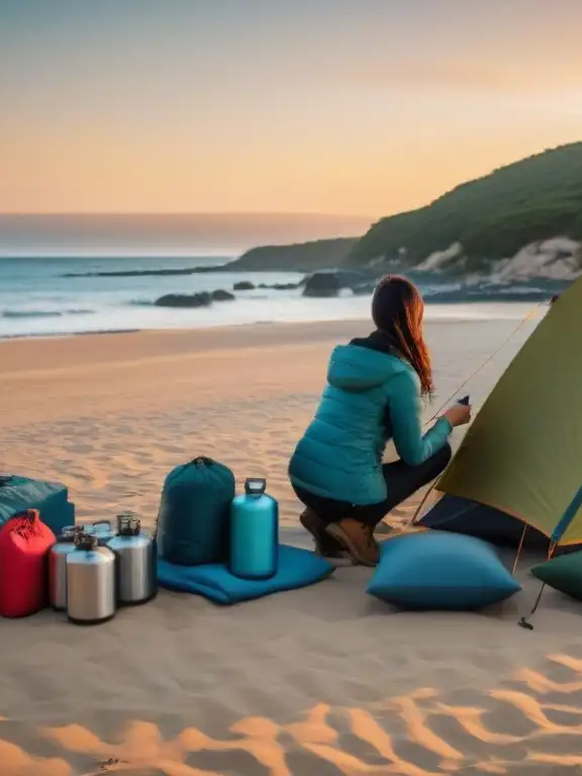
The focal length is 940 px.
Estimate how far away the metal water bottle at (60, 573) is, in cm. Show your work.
Edge pixels: (68, 526), (55, 610)
Real size ~ 38.1 cm
Size in the image = sqrt((68 - 55)**2 + (610 - 526)**2) = 85 px
Depth = focal length * real size / size in the image = 940 * 38.1 / 85 = 421.3 cm
